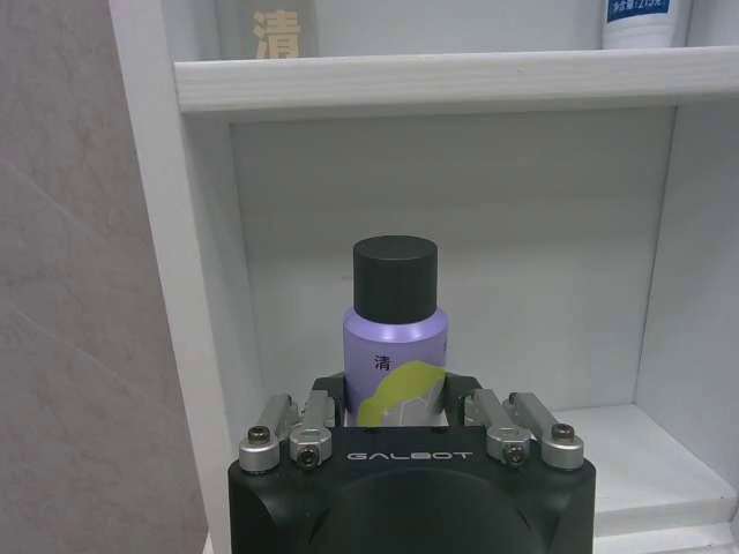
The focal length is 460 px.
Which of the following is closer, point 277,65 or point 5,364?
point 277,65

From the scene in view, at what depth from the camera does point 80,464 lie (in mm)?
304

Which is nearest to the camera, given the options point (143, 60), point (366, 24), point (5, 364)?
point (143, 60)

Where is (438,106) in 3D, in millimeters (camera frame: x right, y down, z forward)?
(27, -72, 184)

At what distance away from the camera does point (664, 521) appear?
246 millimetres

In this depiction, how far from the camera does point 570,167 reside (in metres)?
0.280

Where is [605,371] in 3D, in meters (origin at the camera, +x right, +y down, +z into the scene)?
(0.166, 0.062, 0.322)

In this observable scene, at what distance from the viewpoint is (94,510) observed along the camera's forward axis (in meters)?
0.315

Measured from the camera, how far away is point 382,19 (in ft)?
0.779

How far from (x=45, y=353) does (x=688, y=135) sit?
41.2cm

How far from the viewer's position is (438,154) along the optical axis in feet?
0.891

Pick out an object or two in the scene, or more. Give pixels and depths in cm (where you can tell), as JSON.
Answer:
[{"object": "dark round cap", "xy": [395, 283]}, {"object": "bottom shelf board", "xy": [624, 450], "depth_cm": 28.4}]

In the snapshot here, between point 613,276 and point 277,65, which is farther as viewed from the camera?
point 613,276

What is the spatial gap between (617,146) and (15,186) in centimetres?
35.5

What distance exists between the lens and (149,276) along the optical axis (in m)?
0.275

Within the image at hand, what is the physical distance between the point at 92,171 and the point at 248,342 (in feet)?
0.430

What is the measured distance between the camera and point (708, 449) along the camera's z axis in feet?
0.859

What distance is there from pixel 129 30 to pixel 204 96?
3.1 cm
